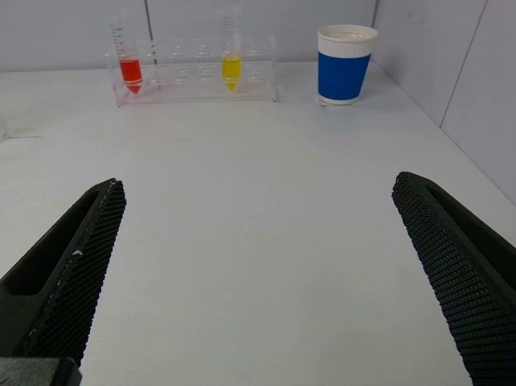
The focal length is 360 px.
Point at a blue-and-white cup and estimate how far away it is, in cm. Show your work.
Pixel: (347, 40)
Edge pixels: (347, 24), (347, 104)
Span in the image = 104 - 24 = 80 px
Physical span ≈ 10.8 cm
Depth = focal length * physical span / span in the image = 360 * 10.8 / 80 = 48.6 cm
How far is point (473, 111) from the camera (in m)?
0.378
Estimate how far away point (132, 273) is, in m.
0.279
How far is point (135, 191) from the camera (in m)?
0.363
